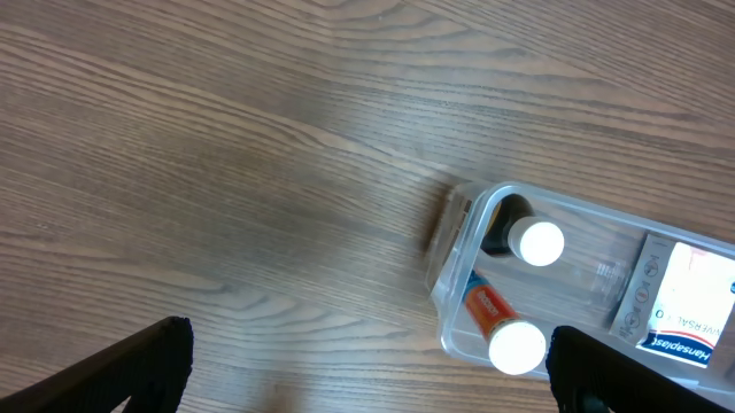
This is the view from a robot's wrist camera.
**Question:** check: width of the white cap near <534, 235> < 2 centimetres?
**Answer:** No.

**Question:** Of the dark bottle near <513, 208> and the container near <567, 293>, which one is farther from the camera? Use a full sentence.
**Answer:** Of the container near <567, 293> and the dark bottle near <513, 208>, the one farther from the camera is the container.

